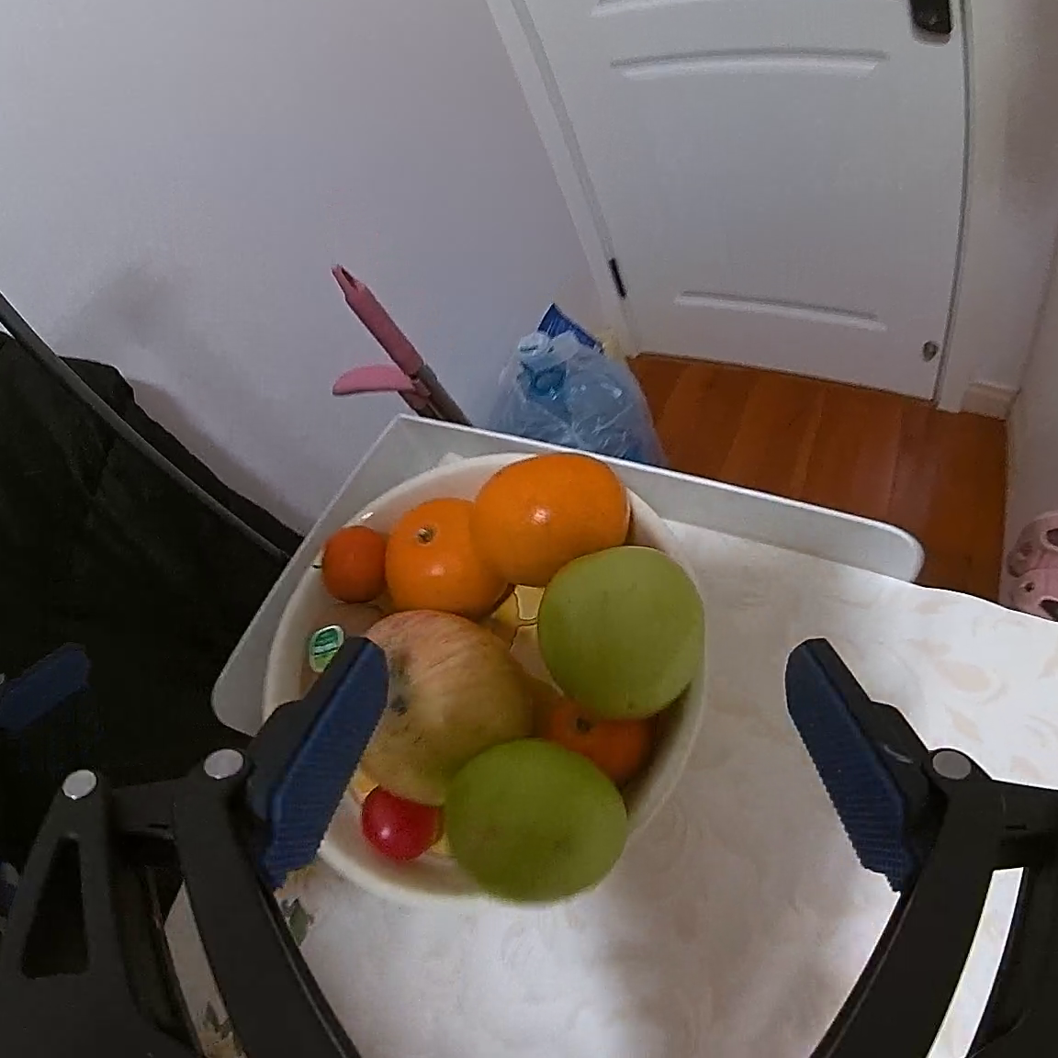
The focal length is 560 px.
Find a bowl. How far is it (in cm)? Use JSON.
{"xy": [430, 879], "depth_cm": 16.5}
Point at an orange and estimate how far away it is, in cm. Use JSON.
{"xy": [552, 510], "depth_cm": 19.4}
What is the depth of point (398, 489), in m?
0.27
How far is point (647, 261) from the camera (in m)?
1.17
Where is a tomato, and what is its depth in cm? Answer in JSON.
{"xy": [399, 828], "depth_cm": 17.3}
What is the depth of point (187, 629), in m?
0.41
